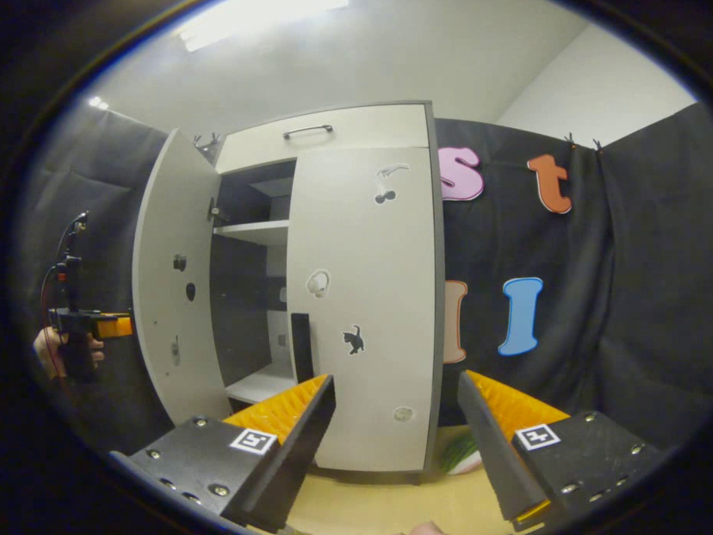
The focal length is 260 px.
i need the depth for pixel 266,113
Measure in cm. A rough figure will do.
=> 189 centimeters
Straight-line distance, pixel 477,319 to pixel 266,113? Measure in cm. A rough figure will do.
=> 258 centimeters
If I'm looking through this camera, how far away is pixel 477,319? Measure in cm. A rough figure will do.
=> 73 centimeters
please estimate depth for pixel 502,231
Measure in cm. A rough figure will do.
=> 72 centimeters
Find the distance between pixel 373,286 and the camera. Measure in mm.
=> 421 millimeters
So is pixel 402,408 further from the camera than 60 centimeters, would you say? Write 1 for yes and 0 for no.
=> 0
